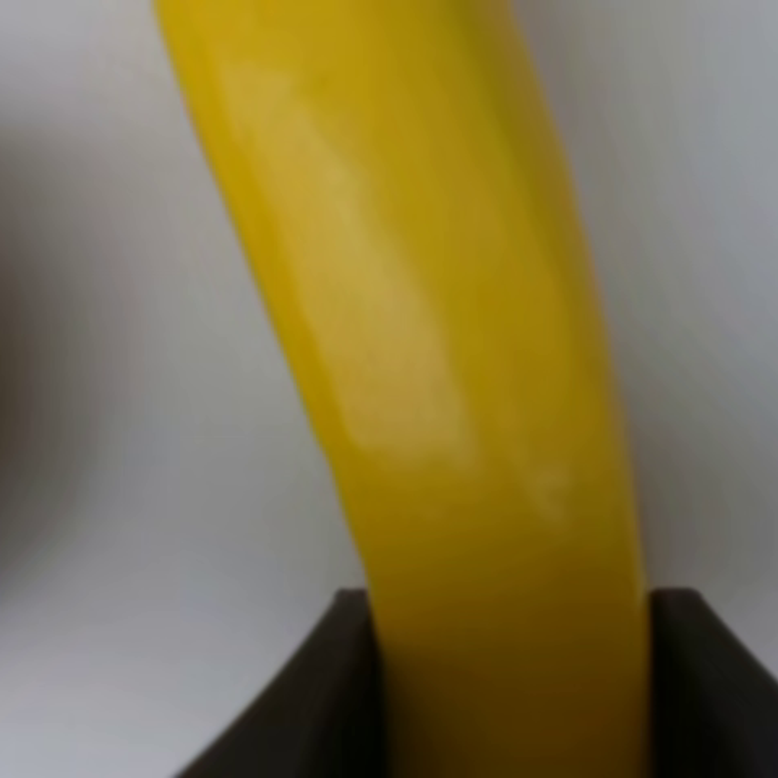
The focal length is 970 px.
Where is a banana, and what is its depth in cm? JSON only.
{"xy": [461, 371], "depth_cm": 8.7}
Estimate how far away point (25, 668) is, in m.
0.14
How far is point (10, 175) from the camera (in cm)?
12.4
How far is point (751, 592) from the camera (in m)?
0.14
